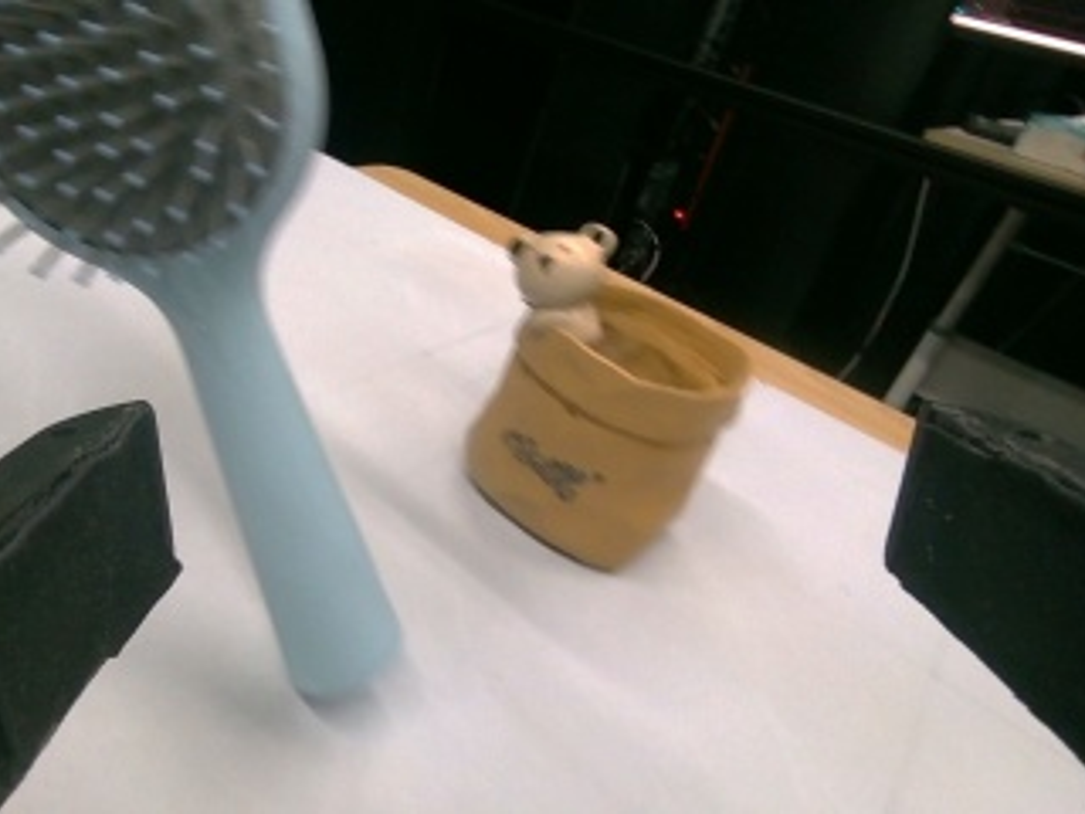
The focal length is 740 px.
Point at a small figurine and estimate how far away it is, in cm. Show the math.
Pixel: (561, 259)
Endpoints: (550, 328), (564, 231)
Span in pixels = √((564 − 550)² + (328 − 231)²) = 98 px
True span ≈ 3.0 cm
Distance = focal length × true span / span in pixels = 740 × 3.0 / 98 = 22.7 cm
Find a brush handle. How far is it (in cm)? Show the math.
Pixel: (333, 622)
Endpoints: (232, 498), (328, 465)
Span in pixels = √((328 − 232)² + (498 − 465)²) = 102 px
True span ≈ 2.3 cm
Distance = focal length × true span / span in pixels = 740 × 2.3 / 102 = 16.7 cm
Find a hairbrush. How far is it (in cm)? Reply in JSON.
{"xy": [130, 120], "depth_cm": 13.4}
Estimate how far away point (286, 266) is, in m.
0.406
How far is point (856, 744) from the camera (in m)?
0.220
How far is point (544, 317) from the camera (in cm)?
23.5
